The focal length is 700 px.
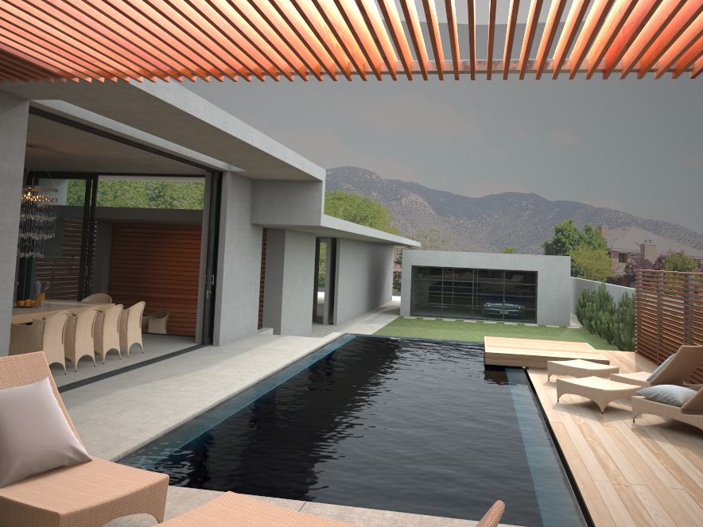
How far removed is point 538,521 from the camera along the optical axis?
17.0 ft

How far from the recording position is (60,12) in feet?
12.8

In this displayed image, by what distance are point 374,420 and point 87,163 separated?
312 inches

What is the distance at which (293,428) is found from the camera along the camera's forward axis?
7.44 m

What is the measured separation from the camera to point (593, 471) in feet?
21.0

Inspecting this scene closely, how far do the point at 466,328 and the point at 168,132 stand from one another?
18.2m

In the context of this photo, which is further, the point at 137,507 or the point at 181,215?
the point at 181,215

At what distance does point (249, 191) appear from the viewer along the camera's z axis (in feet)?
47.2

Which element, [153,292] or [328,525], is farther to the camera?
[153,292]

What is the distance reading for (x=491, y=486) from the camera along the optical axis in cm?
589

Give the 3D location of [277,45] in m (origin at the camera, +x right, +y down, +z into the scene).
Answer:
(-0.47, -1.37, 4.32)

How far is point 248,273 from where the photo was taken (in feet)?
48.0

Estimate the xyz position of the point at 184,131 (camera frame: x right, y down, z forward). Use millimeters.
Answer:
(-2139, -1681, 8817)

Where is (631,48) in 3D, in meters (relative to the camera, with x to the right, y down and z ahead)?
(1.78, -1.36, 4.37)

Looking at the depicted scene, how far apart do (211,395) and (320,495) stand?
145 inches

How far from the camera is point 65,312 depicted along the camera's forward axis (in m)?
9.37

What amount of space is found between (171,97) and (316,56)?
314cm

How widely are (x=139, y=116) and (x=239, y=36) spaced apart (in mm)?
3998

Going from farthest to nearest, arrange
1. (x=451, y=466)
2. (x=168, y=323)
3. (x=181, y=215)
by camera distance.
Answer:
1. (x=168, y=323)
2. (x=181, y=215)
3. (x=451, y=466)

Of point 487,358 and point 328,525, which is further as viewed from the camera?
point 487,358

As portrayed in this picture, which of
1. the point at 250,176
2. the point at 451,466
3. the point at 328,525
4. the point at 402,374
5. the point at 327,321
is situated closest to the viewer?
the point at 328,525

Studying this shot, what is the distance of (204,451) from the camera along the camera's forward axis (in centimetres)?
643

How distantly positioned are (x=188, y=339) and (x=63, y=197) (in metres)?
4.15
